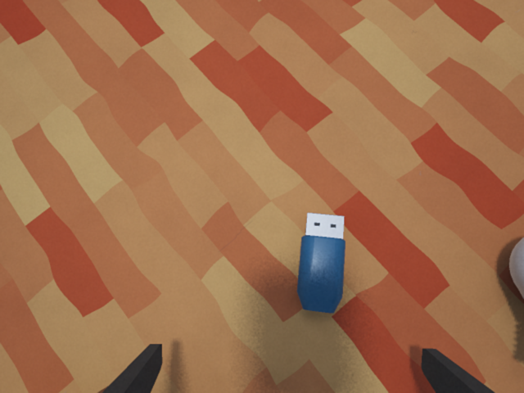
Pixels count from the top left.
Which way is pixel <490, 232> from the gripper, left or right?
Right

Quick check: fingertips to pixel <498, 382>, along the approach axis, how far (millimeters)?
9 mm

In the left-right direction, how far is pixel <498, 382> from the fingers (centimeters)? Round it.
7 cm to the right

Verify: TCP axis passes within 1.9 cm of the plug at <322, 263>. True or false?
False

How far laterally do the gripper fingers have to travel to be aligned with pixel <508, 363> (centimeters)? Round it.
8 cm to the right

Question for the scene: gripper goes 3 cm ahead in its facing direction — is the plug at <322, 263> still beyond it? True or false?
False

